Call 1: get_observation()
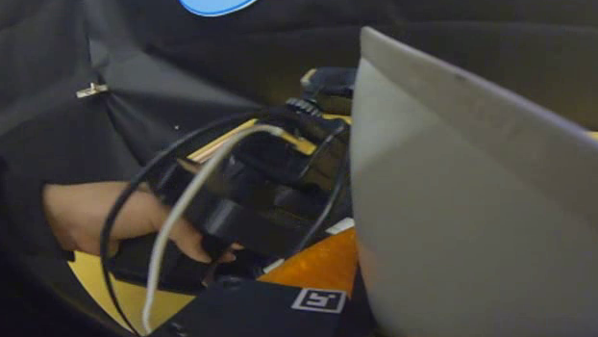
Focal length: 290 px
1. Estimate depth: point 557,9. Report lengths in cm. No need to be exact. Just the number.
18
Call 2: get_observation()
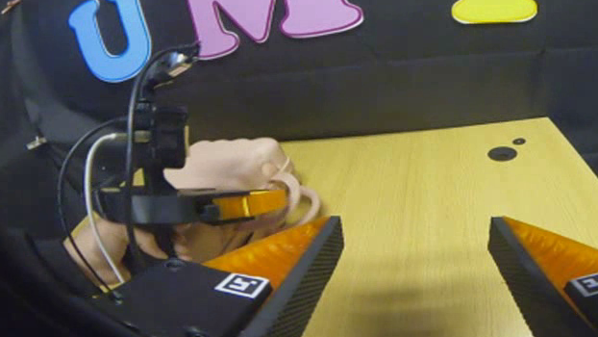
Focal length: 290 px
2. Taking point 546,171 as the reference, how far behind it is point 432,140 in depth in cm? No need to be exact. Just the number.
20
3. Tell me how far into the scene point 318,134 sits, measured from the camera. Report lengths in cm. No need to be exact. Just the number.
69
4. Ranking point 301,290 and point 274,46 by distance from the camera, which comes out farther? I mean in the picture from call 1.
point 274,46
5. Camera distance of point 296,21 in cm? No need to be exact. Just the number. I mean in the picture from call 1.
45
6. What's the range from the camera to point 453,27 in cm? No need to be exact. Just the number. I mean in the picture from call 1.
30
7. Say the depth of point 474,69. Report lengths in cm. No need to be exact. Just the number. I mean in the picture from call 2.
45
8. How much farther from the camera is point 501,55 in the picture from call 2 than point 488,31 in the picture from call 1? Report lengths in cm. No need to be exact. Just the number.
13
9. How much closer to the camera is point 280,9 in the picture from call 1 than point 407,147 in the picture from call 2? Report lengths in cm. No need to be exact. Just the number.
11
